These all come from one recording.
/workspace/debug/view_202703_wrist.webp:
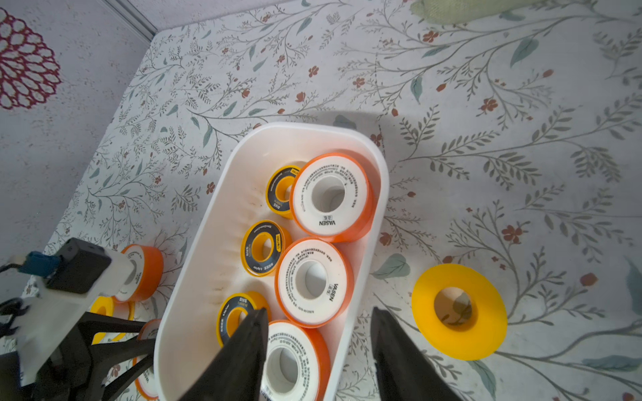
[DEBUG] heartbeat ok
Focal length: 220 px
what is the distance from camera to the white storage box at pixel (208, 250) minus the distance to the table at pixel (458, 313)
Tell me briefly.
Close to 5.6 centimetres.
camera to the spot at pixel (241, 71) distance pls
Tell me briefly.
Looks like 38.3 centimetres.
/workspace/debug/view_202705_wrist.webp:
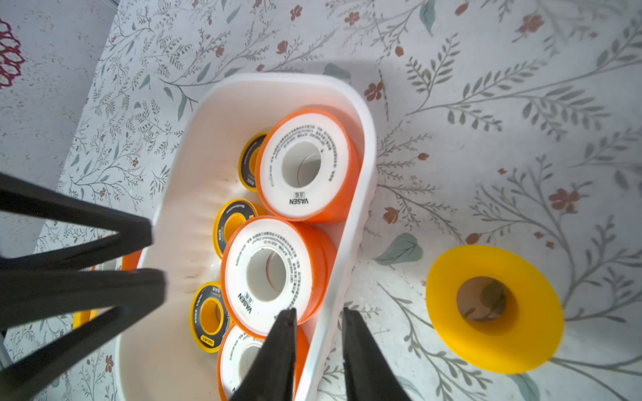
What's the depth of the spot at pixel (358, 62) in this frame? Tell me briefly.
Somewhere near 20.6 centimetres.
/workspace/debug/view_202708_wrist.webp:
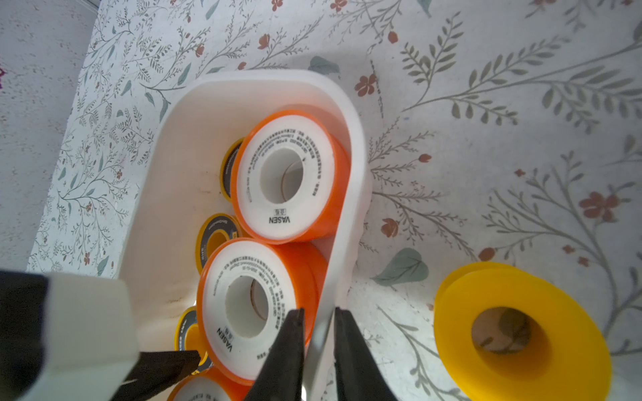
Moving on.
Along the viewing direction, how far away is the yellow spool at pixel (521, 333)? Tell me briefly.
11.2 centimetres, roughly.
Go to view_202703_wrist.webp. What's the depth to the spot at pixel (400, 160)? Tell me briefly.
I'd estimate 23.1 centimetres.
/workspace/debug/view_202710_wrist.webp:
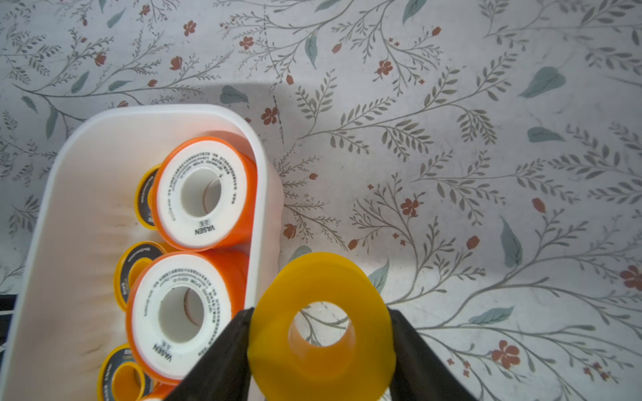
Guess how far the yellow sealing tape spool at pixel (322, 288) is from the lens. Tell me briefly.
That's 8.7 centimetres.
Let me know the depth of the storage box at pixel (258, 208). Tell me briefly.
Somewhere near 13.3 centimetres.
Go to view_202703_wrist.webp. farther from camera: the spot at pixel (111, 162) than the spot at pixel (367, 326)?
Yes.
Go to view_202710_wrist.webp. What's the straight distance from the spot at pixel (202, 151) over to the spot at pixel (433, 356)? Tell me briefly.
It comes to 16.3 centimetres.
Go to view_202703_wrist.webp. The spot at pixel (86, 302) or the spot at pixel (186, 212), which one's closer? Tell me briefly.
The spot at pixel (86, 302) is nearer the lens.
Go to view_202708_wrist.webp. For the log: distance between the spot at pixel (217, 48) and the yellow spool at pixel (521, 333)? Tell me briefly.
About 34.9 centimetres apart.
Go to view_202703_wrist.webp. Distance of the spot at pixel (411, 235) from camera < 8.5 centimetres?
No.
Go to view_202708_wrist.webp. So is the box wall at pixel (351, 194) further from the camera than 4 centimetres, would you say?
Yes.
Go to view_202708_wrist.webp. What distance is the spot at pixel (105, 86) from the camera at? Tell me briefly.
About 39.6 centimetres from the camera.
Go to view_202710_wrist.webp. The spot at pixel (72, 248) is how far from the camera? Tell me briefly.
17.7 centimetres.
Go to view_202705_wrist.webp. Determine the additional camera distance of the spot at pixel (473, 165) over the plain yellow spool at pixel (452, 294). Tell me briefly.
2.9 centimetres, approximately.
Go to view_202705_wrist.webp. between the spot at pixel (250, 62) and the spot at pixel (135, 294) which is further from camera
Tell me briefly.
The more distant is the spot at pixel (250, 62).
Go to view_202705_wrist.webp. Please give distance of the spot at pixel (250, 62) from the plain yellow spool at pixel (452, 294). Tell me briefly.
About 29.4 centimetres.
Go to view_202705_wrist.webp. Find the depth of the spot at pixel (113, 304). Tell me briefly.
The camera is 8.4 centimetres from the spot at pixel (113, 304).
